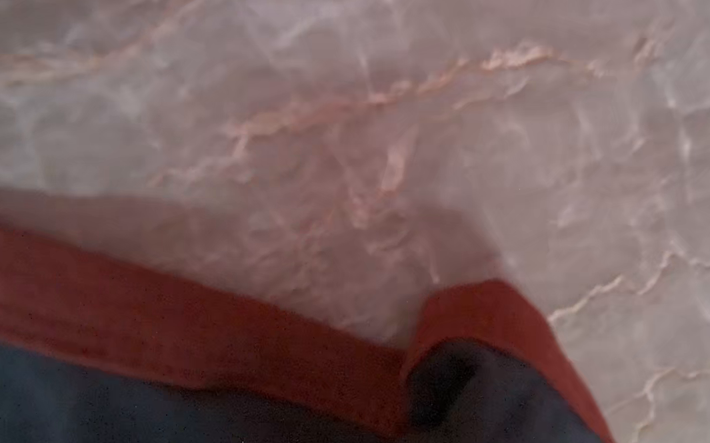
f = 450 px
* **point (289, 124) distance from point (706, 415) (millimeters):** 123
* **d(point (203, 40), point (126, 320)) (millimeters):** 54
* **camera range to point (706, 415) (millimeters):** 98
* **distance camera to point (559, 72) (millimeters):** 108
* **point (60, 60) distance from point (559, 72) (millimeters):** 105
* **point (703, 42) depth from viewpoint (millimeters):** 112
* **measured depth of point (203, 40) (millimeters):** 102
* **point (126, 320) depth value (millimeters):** 90
